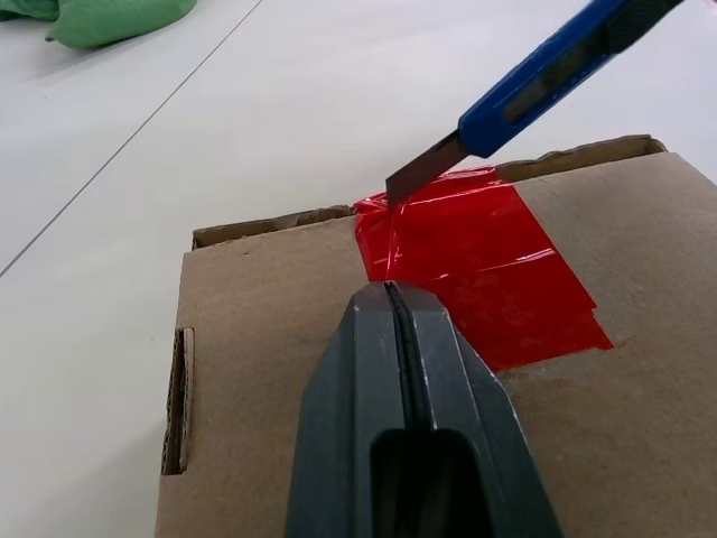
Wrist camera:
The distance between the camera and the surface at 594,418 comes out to eight centimetres.
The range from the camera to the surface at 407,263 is eleven centimetres.
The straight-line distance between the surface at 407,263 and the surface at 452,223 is two centimetres.
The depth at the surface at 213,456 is eight centimetres.
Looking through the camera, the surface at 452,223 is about twelve centimetres away.
